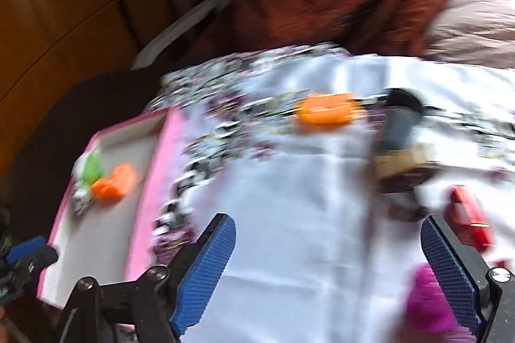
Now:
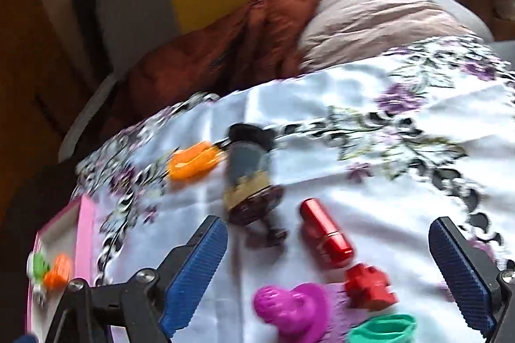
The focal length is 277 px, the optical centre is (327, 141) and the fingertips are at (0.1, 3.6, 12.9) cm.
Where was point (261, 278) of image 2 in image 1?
[398, 251]
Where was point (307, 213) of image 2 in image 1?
[455, 198]
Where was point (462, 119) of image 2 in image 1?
out of view
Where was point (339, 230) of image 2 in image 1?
[488, 223]
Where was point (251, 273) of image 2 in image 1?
[387, 244]
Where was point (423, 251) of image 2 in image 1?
out of view
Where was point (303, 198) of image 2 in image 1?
[446, 182]
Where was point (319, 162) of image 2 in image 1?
[461, 152]
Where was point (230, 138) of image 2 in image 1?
[382, 100]
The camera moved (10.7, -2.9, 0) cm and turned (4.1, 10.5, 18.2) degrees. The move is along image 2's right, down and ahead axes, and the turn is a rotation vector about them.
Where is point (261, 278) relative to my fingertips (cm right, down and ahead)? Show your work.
Same point in image 1: (398, 251)
Lens distortion: too large to triangulate
Estimated depth ≈ 22.2 cm
Right of the camera ≈ -6.0 cm
Down from the camera ≈ 12.3 cm
From the fingertips = (right, down, depth) - fingertips = (-6.0, 12.3, 22.2) - (0.1, 3.6, 12.9) = (-6.1, 8.7, 9.3) cm
Between the fingers? no
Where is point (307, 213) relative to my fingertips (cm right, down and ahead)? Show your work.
Same point in image 1: (455, 198)
Lens distortion: too large to triangulate
Estimated depth ≈ 24.4 cm
Right of the camera ≈ -1.8 cm
Down from the camera ≈ 6.5 cm
From the fingertips = (right, down, depth) - fingertips = (-1.8, 6.5, 24.4) - (0.1, 3.6, 12.9) = (-1.9, 2.9, 11.5) cm
Between the fingers? no
